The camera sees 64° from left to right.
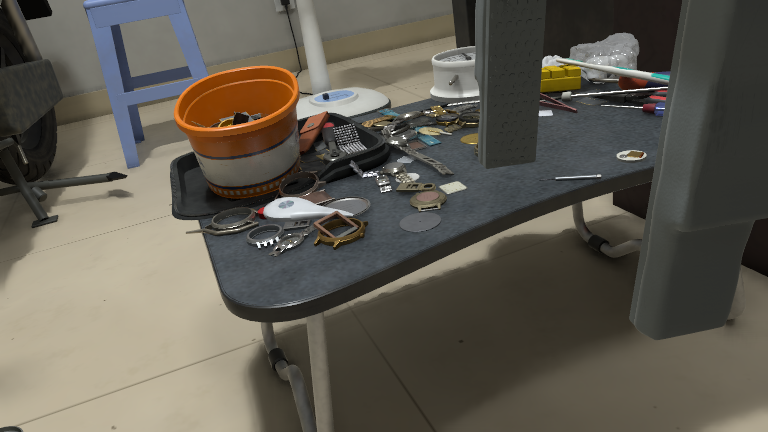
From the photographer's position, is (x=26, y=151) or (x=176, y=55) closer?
(x=26, y=151)

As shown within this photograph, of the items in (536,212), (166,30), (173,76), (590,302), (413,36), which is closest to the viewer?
(536,212)

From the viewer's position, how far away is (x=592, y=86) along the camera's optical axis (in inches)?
31.48

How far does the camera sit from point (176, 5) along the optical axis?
65.03 inches

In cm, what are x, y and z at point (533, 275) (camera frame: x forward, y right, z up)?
(92.0, 22.3, -8.9)

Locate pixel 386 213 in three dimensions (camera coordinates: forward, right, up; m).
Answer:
(0.539, 0.002, 0.002)

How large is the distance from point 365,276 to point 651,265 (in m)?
0.299

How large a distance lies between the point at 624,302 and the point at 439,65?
403mm

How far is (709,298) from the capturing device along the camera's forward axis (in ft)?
0.530

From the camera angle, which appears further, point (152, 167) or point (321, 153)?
point (152, 167)

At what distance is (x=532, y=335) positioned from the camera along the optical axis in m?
0.792

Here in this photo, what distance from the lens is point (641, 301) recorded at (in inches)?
6.52

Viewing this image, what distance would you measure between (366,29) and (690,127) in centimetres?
275.3

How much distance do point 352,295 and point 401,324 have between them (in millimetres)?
429

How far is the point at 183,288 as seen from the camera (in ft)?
3.445

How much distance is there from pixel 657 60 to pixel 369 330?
1.873ft

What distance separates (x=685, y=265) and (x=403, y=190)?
42.0 cm

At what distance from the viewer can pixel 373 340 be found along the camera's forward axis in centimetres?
83.4

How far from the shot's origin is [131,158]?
173.8 cm

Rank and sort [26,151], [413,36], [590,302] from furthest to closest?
[413,36] → [26,151] → [590,302]

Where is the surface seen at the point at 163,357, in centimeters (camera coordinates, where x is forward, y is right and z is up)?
(87.3, -31.3, -20.1)

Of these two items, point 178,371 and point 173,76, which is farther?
point 173,76

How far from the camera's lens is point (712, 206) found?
143mm
